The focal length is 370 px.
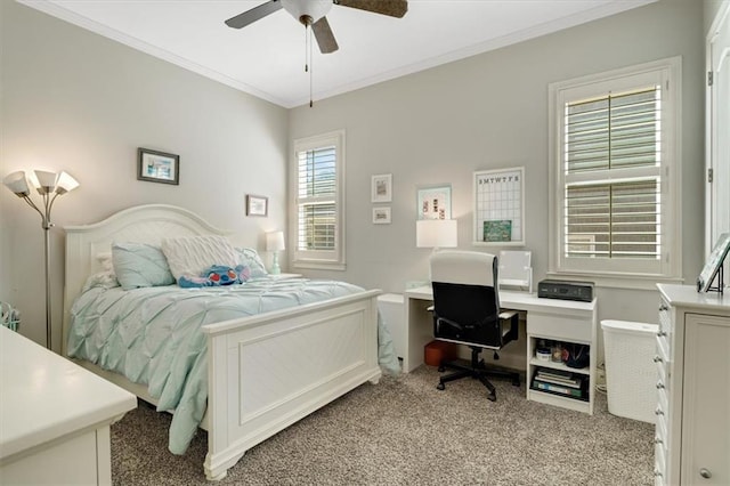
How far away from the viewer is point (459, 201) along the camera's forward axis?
3.51 m

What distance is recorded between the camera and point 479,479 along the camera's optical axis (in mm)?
1766

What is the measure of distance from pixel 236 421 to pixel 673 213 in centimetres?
307

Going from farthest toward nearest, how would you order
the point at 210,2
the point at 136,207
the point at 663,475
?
the point at 136,207 → the point at 210,2 → the point at 663,475

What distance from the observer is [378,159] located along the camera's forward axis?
4043mm

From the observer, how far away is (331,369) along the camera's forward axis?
2.50 m

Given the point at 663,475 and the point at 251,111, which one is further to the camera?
the point at 251,111

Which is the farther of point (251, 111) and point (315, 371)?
point (251, 111)

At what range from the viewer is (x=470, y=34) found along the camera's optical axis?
321 centimetres

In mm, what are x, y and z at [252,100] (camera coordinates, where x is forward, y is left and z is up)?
(4402, 1332, 1683)

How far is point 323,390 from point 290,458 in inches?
20.4

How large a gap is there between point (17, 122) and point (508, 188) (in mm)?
3840

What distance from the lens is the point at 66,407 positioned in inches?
21.1

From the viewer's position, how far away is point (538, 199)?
310cm

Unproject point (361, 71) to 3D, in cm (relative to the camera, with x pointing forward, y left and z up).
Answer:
(389, 4, 180)

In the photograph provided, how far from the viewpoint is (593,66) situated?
9.48ft

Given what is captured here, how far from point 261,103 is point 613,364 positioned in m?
4.34

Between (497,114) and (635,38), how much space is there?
1.06 metres

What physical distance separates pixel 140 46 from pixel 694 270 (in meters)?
4.77

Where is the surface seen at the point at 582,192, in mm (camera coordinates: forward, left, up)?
(2938, -1718, 401)

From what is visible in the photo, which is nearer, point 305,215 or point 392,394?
point 392,394

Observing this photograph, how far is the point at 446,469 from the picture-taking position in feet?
6.04

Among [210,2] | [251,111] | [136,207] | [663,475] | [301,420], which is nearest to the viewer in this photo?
[663,475]
